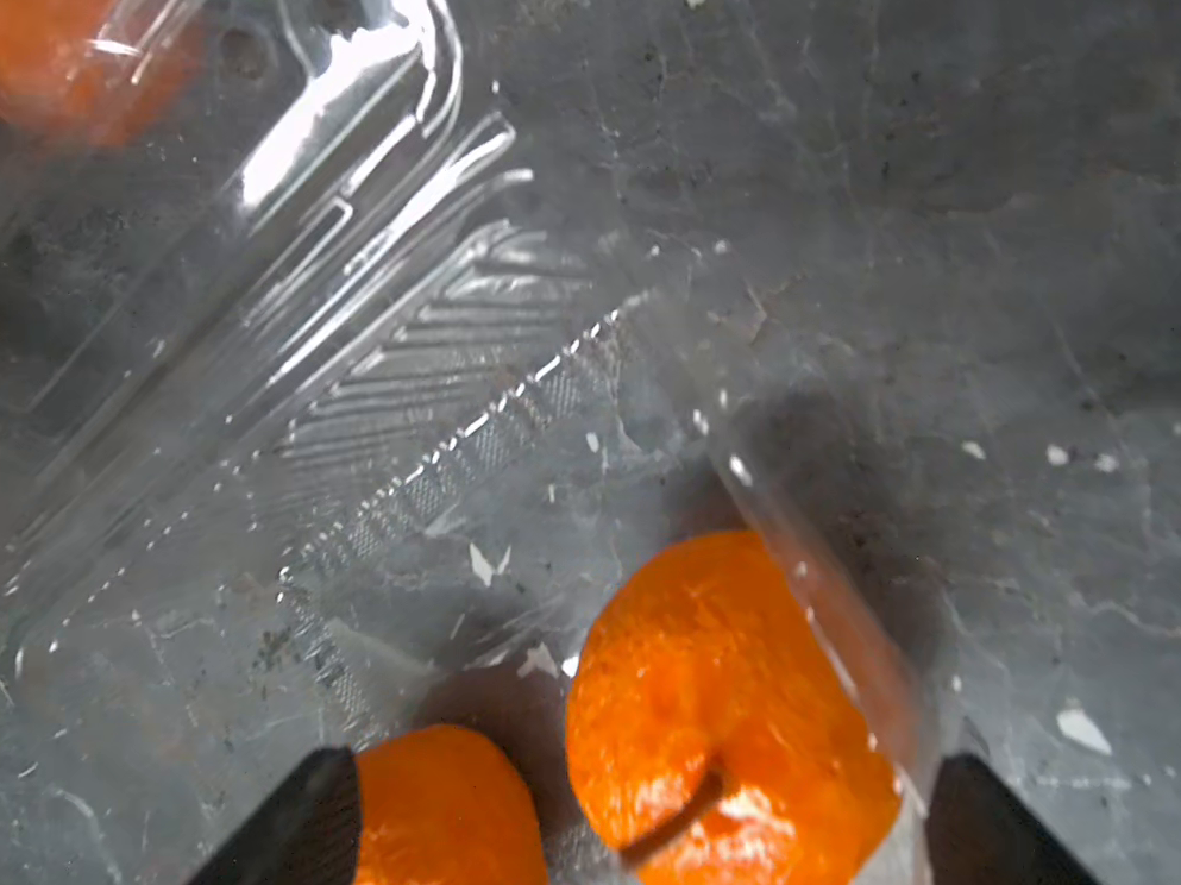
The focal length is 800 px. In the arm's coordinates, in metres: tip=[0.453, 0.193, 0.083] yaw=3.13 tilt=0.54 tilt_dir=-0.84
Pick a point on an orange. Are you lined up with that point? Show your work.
Orange: at (705, 692)
Spot straight below the gripper: (742, 656)
Gap right in the image ≈ -0.005 m
Gap up in the image ≈ -0.005 m
Image right, in the arm's axes = (cos(yaw), sin(yaw)) = (cos(3.13), sin(3.13)) = (-1.000, 0.012)
Image up, in the arm's axes = (-sin(yaw), cos(yaw)) = (-0.012, -1.000)
Move = gap right × image right + gap up × image up = -0.005 × (-1.000, 0.012) + (-0.005) × (-0.012, -1.000) = (0.005, 0.005) m
New position = tip + move = (0.453, 0.193) + (0.005, 0.005) = (0.458, 0.198) m
Length of the move = √(0.005² + 0.005²) = 0.007 m
Lined up (within 0.02 m)? 0.007 < 0.02, so yes
